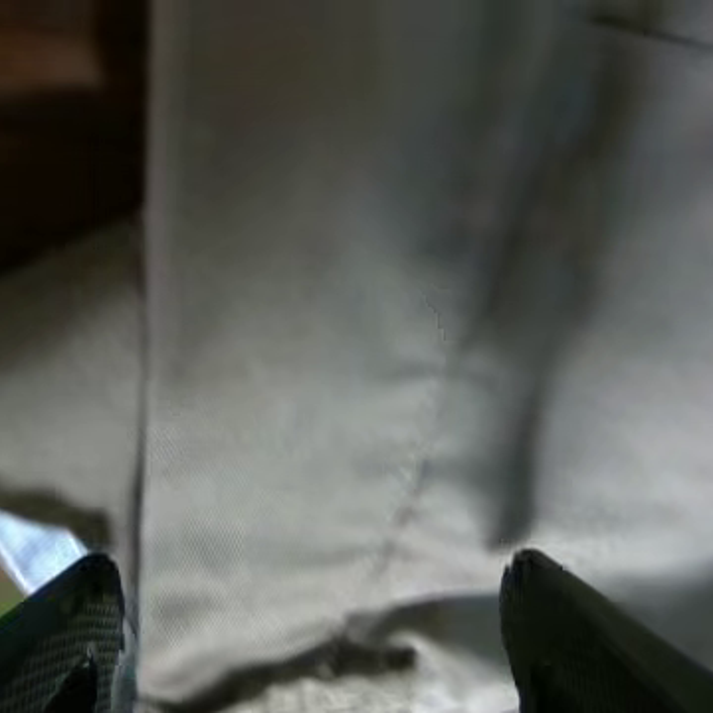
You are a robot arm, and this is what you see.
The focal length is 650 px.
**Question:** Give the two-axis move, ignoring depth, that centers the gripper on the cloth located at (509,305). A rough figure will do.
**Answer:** 0.03 m to the right, then 0.04 m up

